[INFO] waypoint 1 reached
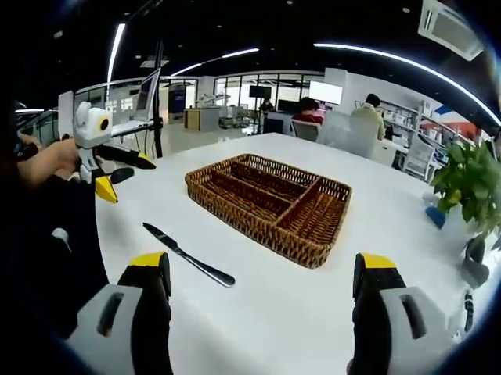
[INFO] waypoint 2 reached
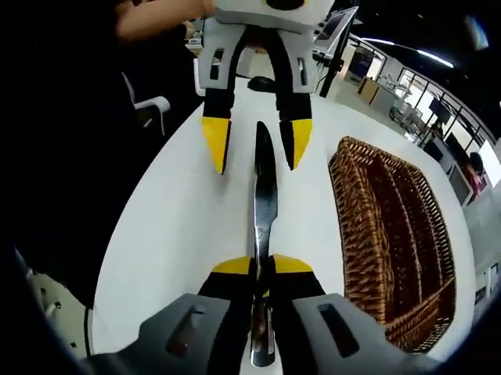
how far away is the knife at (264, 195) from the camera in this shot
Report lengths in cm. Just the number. 13.1
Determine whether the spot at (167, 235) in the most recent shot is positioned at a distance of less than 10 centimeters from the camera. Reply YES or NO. NO
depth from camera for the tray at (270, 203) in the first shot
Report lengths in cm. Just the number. 34.4
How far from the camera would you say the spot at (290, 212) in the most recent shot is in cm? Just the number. 18.8
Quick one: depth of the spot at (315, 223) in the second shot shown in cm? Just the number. 18.5
